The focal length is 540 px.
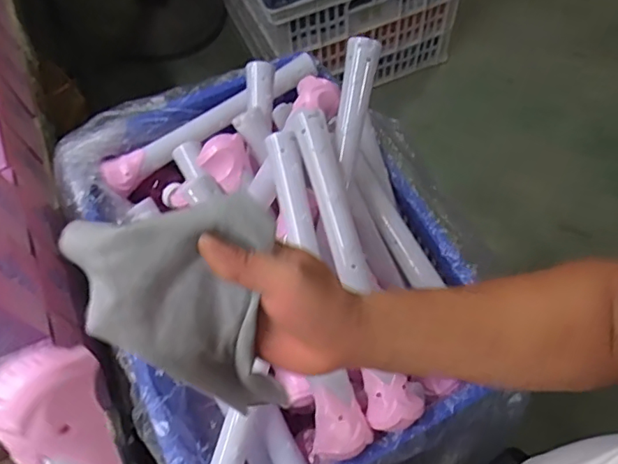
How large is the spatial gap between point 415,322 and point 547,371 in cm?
10.5

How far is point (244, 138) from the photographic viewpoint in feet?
1.922

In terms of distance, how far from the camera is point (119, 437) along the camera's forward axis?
609mm

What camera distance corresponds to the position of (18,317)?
49.8 cm

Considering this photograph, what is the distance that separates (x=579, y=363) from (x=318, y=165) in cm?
28.6

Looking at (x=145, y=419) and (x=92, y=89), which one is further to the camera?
(x=92, y=89)

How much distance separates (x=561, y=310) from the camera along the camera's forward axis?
1.115 ft

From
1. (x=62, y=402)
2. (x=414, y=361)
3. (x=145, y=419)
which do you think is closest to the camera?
(x=62, y=402)

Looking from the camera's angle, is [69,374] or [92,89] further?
[92,89]

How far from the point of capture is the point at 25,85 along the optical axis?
857mm

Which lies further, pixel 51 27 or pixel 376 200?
pixel 51 27

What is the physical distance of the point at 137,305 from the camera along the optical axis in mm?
310

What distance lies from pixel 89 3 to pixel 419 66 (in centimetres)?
109.8

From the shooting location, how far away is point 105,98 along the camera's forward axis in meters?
1.806

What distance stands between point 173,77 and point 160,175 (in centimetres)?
137.4

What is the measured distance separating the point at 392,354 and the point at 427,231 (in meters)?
0.296

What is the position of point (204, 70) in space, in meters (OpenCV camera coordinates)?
(-0.384, -0.598, 1.996)

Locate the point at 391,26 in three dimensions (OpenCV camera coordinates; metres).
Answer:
(0.251, -0.626, 1.627)

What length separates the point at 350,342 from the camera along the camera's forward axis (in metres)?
0.315

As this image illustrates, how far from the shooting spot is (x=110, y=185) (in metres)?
0.690

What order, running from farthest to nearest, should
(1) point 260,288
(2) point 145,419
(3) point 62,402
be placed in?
(2) point 145,419 → (1) point 260,288 → (3) point 62,402

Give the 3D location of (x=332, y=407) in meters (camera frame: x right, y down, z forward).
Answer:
(0.021, 0.156, 0.478)

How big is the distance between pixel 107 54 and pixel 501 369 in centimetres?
180.9
